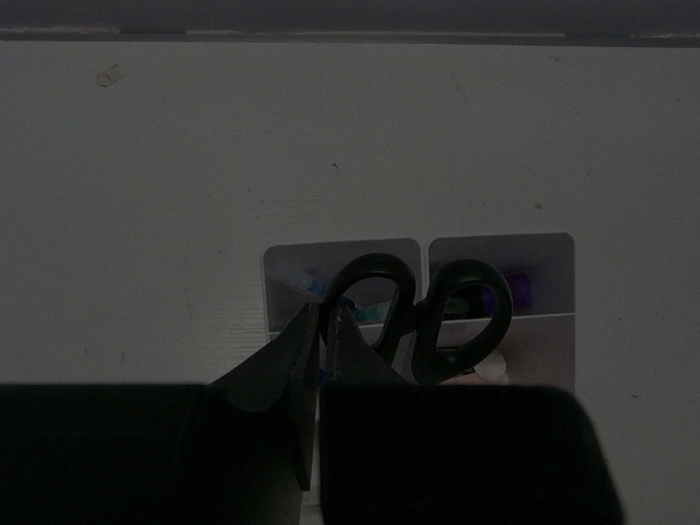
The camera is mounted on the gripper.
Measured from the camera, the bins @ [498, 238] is 10.4 inches away.
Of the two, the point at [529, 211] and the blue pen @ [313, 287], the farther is the point at [529, 211].
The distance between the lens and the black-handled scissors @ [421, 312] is 6.0 inches.
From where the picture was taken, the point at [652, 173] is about 17.7 inches away.
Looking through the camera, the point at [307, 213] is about 16.2 inches away.
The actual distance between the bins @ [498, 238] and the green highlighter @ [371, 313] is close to 3.6 inches.
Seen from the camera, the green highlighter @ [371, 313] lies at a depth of 10.9 inches.
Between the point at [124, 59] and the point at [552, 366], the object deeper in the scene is the point at [124, 59].
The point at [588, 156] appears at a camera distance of 17.8 inches.
